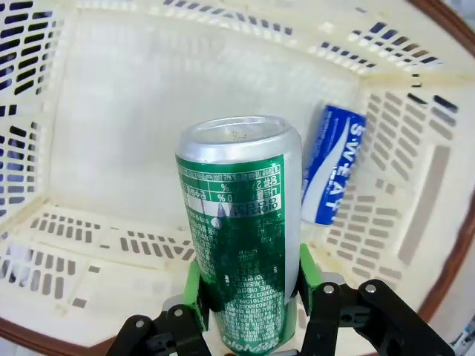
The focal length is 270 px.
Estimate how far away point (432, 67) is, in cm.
16.7
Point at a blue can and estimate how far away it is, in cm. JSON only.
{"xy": [335, 174], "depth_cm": 27.4}
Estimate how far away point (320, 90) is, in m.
0.296
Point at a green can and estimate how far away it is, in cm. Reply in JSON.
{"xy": [241, 244], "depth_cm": 9.6}
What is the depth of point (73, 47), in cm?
23.8
